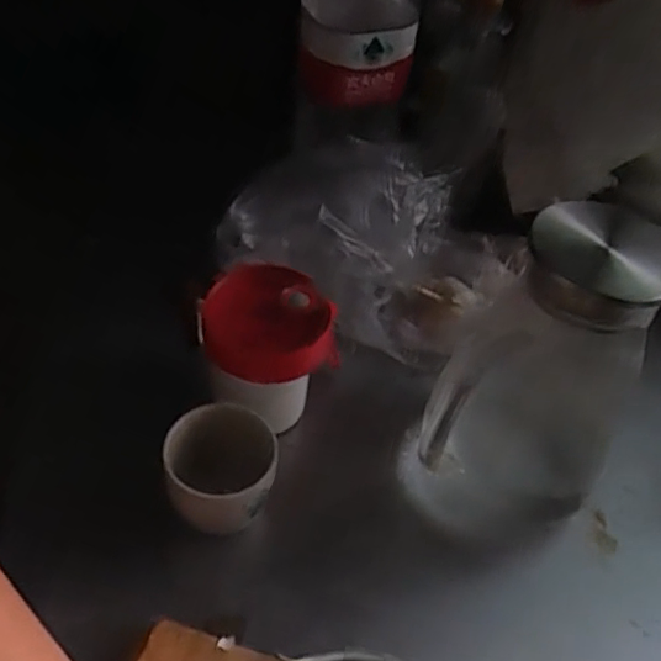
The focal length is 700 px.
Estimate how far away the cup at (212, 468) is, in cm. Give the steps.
Edge pixels: (219, 402), (219, 534)
Physical size: about 9.4 cm
Size in the image = 534 - 402 = 132 px
Depth = focal length * physical size / size in the image = 700 * 9.4 / 132 = 49.8 cm
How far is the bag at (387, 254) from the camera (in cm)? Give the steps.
Edge pixels: (269, 167), (490, 297)
Physical size: about 23.8 cm
Size in the image = sqrt((490 - 269)^2 + (297 - 167)^2) = 256 px
Depth = focal length * physical size / size in the image = 700 * 23.8 / 256 = 65.1 cm
